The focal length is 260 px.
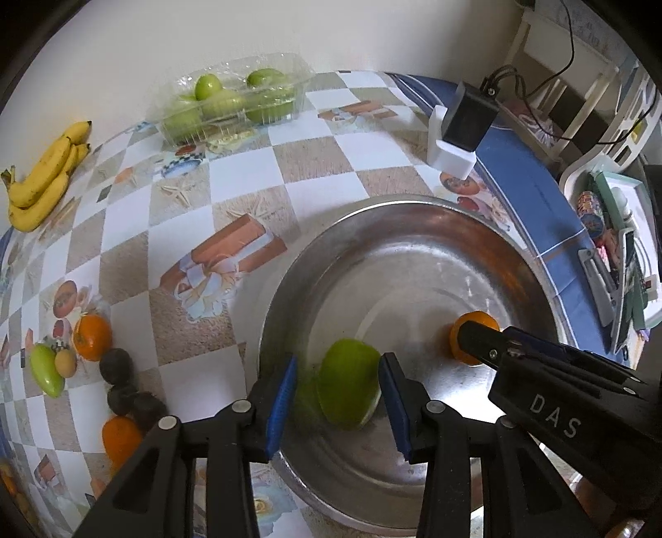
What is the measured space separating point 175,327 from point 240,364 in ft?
0.19

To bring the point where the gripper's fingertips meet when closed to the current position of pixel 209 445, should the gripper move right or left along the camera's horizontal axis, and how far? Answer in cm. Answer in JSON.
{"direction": "left", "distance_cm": 3.4}

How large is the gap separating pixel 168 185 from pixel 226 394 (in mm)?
203

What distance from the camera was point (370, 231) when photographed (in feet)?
0.57

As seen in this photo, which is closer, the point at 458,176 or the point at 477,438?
the point at 477,438

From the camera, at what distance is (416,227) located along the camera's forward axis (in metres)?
0.18

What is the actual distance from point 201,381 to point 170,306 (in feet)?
0.20

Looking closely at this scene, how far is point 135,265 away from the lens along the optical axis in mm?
168

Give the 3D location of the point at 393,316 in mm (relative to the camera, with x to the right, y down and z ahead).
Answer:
(41, 17, 173)

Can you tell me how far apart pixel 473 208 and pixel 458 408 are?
18.6 centimetres

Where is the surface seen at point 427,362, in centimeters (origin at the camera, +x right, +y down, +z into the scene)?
(6.4, 5.0, 16.4)

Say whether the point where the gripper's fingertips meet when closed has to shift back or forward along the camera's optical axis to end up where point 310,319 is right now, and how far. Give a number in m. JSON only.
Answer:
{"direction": "forward", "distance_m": 0.032}

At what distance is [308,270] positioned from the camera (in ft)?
0.51

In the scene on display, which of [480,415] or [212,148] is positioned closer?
[480,415]

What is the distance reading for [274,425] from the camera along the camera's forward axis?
7.2 centimetres

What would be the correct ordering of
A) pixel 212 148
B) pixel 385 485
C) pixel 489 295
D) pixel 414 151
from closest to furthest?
pixel 385 485
pixel 489 295
pixel 212 148
pixel 414 151

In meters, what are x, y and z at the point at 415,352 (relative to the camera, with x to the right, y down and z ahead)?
(0.055, 0.042, 0.166)

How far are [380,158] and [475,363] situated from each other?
0.673 ft

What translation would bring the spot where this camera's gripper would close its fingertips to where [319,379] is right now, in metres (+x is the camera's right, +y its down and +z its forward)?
(-0.008, 0.012, -0.002)

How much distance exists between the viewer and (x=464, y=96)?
0.15 meters

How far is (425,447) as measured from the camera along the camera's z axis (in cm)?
6.1

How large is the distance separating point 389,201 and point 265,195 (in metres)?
0.10

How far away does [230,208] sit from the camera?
0.631 ft

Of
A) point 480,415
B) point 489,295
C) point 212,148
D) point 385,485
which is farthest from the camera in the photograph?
point 212,148

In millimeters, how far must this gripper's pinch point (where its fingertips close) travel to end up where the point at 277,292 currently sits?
48

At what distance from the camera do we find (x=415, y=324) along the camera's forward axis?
6.79 inches

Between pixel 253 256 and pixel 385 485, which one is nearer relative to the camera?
pixel 385 485
